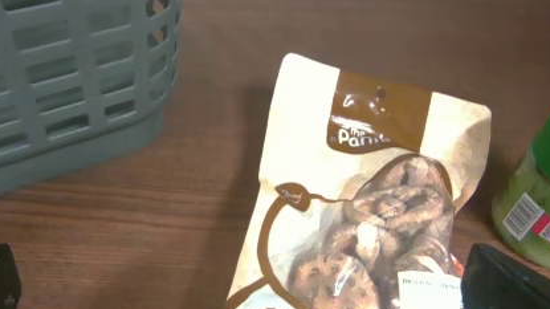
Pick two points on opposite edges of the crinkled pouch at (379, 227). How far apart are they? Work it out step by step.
True size ≈ 10.8 cm
Endpoints: (257, 200), (447, 243)
Size in pixels = √((447 - 257)² + (243 - 200)²) = 195 px
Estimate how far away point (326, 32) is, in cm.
47.9
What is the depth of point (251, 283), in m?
0.213
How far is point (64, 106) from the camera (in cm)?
25.3
